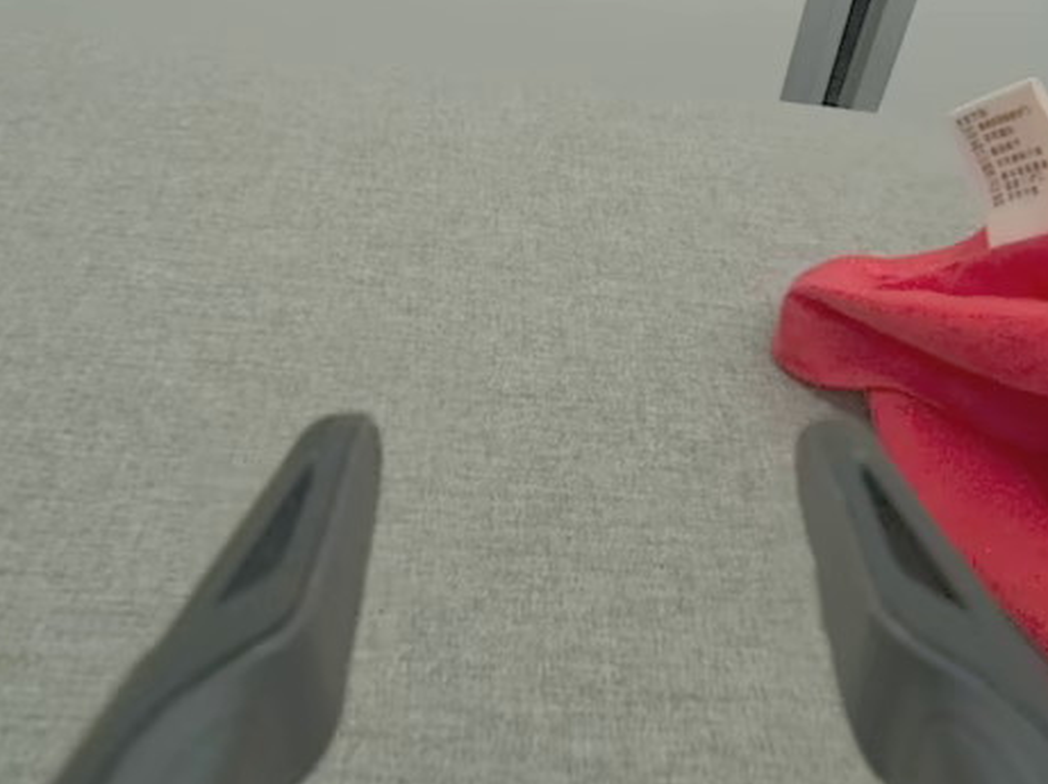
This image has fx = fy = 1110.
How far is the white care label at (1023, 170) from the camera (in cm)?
22.0
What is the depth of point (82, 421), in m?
0.212
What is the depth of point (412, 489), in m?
0.210
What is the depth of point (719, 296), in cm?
28.0
